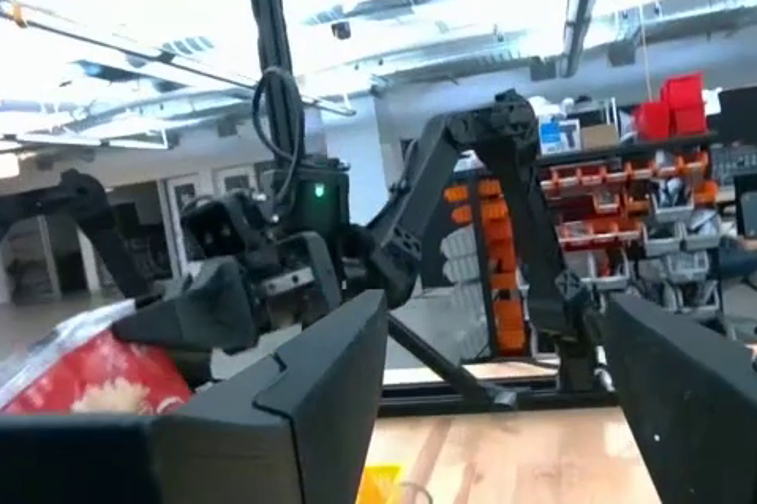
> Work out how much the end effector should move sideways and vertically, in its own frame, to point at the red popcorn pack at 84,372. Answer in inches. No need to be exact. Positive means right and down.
[-8, 4]
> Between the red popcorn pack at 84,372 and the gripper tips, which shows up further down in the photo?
the red popcorn pack at 84,372
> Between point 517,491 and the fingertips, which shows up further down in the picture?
point 517,491
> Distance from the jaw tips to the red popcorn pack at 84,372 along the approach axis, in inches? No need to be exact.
5
